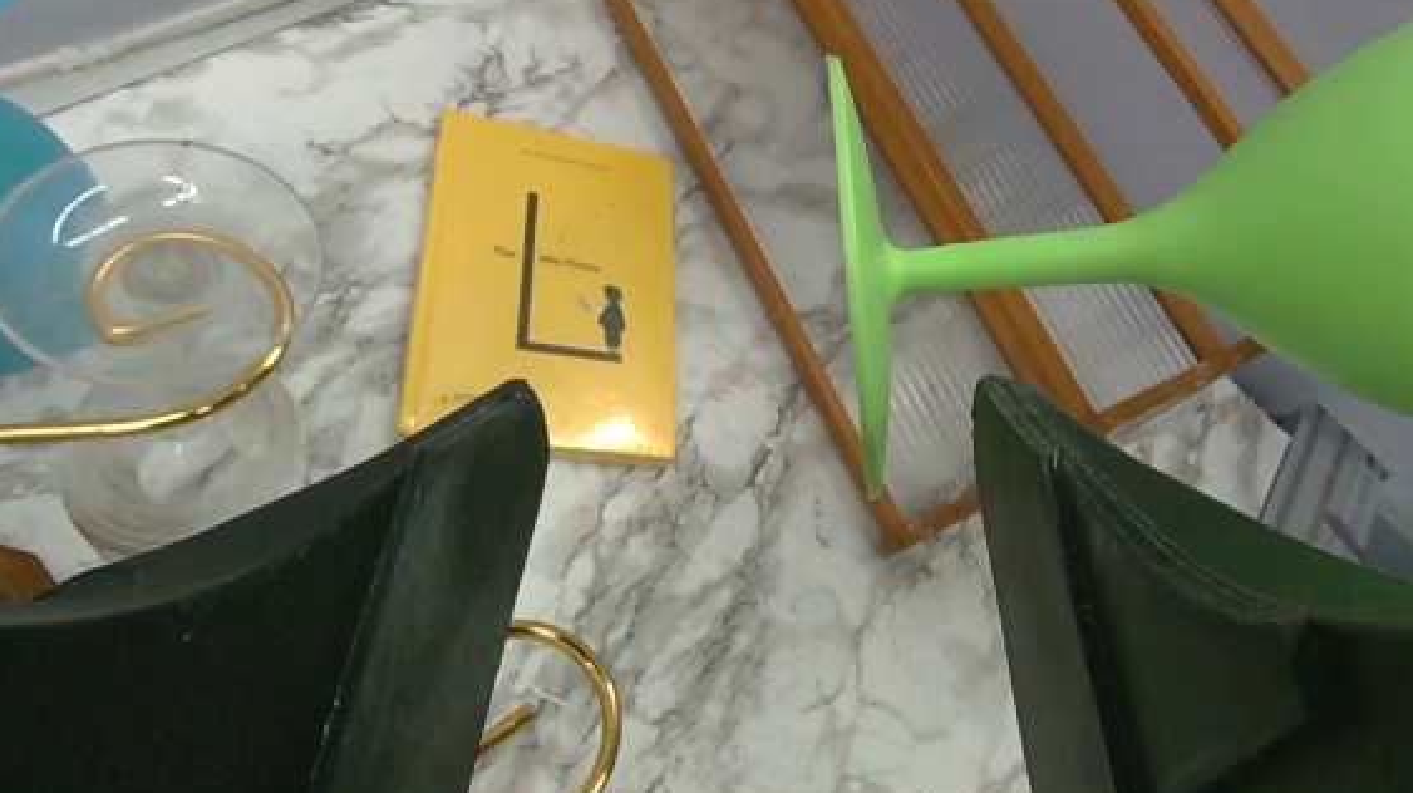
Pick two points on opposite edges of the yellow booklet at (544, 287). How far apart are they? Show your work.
Real size: about 14.7 cm
Opposite edges: (420, 271), (674, 304)
Size in pixels = sqrt((674 - 420)^2 + (304 - 271)^2) = 256 px
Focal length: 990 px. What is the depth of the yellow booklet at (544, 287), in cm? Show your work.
Depth = focal length * real size / size in pixels = 990 * 14.7 / 256 = 56.8 cm
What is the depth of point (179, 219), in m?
0.24
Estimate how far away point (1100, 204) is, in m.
0.62
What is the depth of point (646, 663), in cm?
50.1
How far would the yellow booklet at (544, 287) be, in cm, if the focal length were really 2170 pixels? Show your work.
Depth = focal length * real size / size in pixels = 2170 * 14.7 / 256 = 124.6 cm
